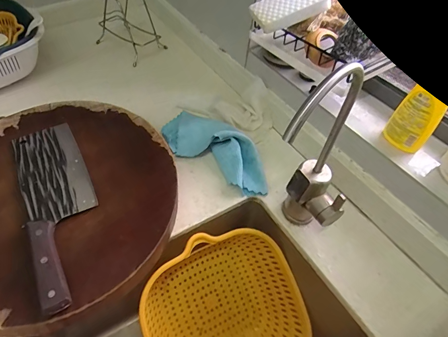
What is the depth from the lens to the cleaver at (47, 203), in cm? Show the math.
Edge pixels: (37, 130), (69, 306)
Actual size across the view ~ 24.7 cm
Size in the image = sqrt((69 - 37)**2 + (306 - 130)**2) = 179 px
Focal length ~ 320 px
Distance from the camera = focal length * actual size / size in the image = 320 * 24.7 / 179 = 44.2 cm
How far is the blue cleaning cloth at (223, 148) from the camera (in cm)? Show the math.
Edge pixels: (161, 128), (268, 189)
Actual size across the view ~ 20.7 cm
Size in the image = sqrt((268 - 161)**2 + (189 - 128)**2) = 123 px
Distance from the camera = focal length * actual size / size in the image = 320 * 20.7 / 123 = 53.9 cm
